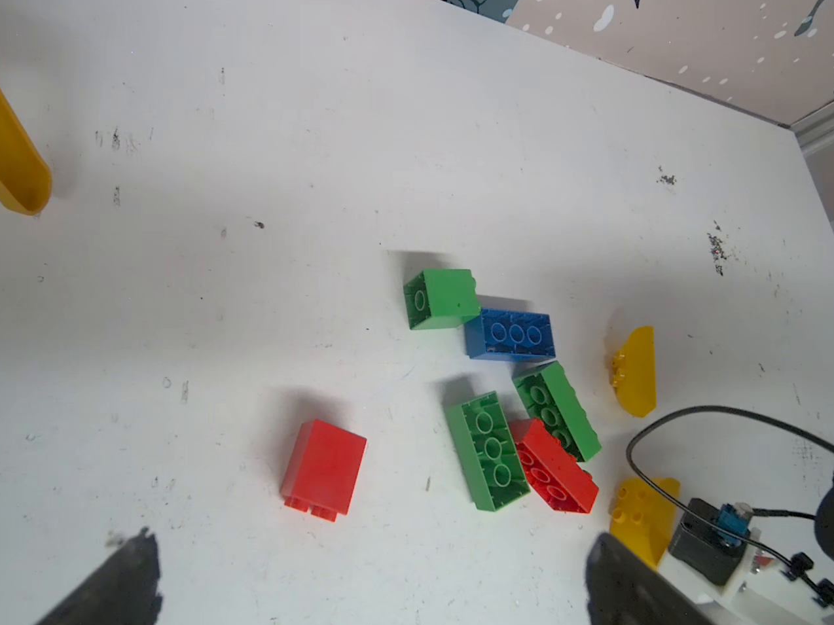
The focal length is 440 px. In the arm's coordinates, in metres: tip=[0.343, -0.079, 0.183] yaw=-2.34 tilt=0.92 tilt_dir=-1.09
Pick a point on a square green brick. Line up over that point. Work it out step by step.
Square green brick: pixel (439, 297)
Spot straight below the gripper: (249, 519)
Offset right in the picture ≈ 0.105 m
Offset up in the picture ≈ 0.126 m
Picture right, in the arm's axes = (cos(yaw), sin(yaw)) = (cos(-2.34), sin(-2.34)) = (-0.696, -0.718)
Picture up, in the arm's axes = (-sin(yaw), cos(yaw)) = (0.718, -0.696)
Move = offset right × picture right + offset up × picture up = 0.105 × (-0.696, -0.718) + 0.126 × (0.718, -0.696) = (0.017, -0.163) m
New position = tip + move = (0.343, -0.079) + (0.017, -0.163) = (0.360, -0.242) m
Length of the move = √(0.017² + (-0.163)²) = 0.164 m
Lined up to begin with (within 0.02 m)? 0.164 ≥ 0.02, so no
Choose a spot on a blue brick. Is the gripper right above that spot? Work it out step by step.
Blue brick: pixel (508, 335)
Spot straight below the gripper: (249, 519)
Offset right in the picture ≈ 0.168 m
Offset up in the picture ≈ 0.111 m
Picture right, in the arm's axes = (cos(yaw), sin(yaw)) = (cos(-2.34), sin(-2.34)) = (-0.696, -0.718)
Picture up, in the arm's axes = (-sin(yaw), cos(yaw)) = (0.718, -0.696)
Move = offset right × picture right + offset up × picture up = 0.168 × (-0.696, -0.718) + 0.111 × (0.718, -0.696) = (-0.037, -0.198) m
New position = tip + move = (0.343, -0.079) + (-0.037, -0.198) = (0.306, -0.277) m
Length of the move = √((-0.037)² + (-0.198)²) = 0.201 m
Lined up (within 0.02 m)? 0.201 ≥ 0.02, so no
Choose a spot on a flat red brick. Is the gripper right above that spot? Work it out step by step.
Flat red brick: pixel (554, 465)
Spot straight below the gripper: (249, 519)
Offset right in the picture ≈ 0.187 m
Offset up in the picture ≈ 0.028 m
Picture right, in the arm's axes = (cos(yaw), sin(yaw)) = (cos(-2.34), sin(-2.34)) = (-0.696, -0.718)
Picture up, in the arm's axes = (-sin(yaw), cos(yaw)) = (0.718, -0.696)
Move = offset right × picture right + offset up × picture up = 0.187 × (-0.696, -0.718) + 0.028 × (0.718, -0.696) = (-0.110, -0.154) m
New position = tip + move = (0.343, -0.079) + (-0.110, -0.154) = (0.233, -0.233) m
Length of the move = √((-0.110)² + (-0.154)²) = 0.189 m
Lined up (within 0.02 m)? 0.189 ≥ 0.02, so no
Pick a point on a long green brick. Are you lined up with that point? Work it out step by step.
Long green brick: pixel (485, 451)
Spot straight below the gripper: (249, 519)
Offset right in the picture ≈ 0.141 m
Offset up in the picture ≈ 0.035 m
Picture right, in the arm's axes = (cos(yaw), sin(yaw)) = (cos(-2.34), sin(-2.34)) = (-0.696, -0.718)
Picture up, in the arm's axes = (-sin(yaw), cos(yaw)) = (0.718, -0.696)
Move = offset right × picture right + offset up × picture up = 0.141 × (-0.696, -0.718) + 0.035 × (0.718, -0.696) = (-0.073, -0.126) m
New position = tip + move = (0.343, -0.079) + (-0.073, -0.126) = (0.270, -0.205) m
Length of the move = √((-0.073)² + (-0.126)²) = 0.146 m
Lined up (within 0.02 m)? 0.146 ≥ 0.02, so no
